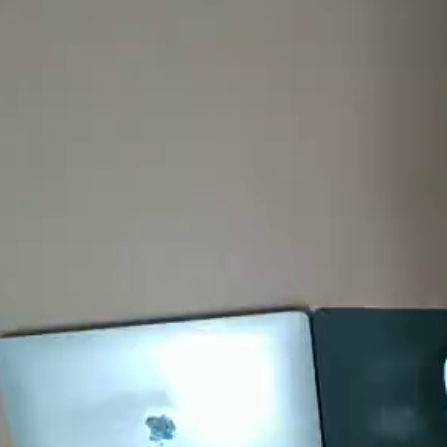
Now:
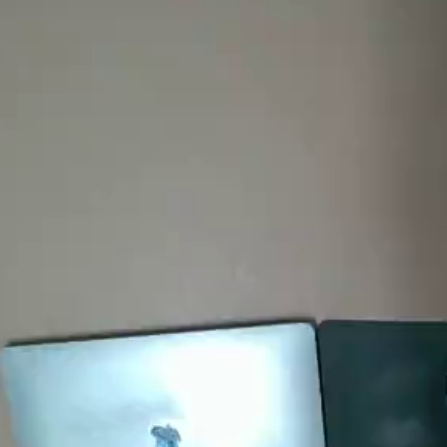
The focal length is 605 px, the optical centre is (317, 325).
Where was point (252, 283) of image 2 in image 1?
[246, 271]
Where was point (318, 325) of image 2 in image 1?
[313, 313]
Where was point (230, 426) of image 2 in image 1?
[226, 415]
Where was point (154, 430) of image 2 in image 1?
[149, 421]
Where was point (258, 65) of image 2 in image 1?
[249, 51]
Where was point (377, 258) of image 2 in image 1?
[372, 245]
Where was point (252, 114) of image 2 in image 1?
[244, 100]
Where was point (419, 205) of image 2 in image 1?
[414, 191]
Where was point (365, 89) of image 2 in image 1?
[358, 74]
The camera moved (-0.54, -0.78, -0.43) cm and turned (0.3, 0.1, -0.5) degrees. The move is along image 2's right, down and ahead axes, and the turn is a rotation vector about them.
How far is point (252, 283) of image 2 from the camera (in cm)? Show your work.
Same point in image 1: (246, 271)
Lens distortion: small
Corrected for the turn = (246, 271) rotated by (-0.3, -0.1, 0.5) degrees = (245, 274)
Parallax in y = 274 − 283 = -9 px, too small to triangulate
Depth by eye ≈ 56.8 cm
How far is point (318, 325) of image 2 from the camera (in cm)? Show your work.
Same point in image 1: (313, 313)
Lens distortion: small
Corrected for the turn = (313, 313) rotated by (-0.3, -0.1, 0.5) degrees = (312, 316)
Parallax in y = 316 − 325 = -9 px, too small to triangulate
Depth by eye ≈ 57.6 cm
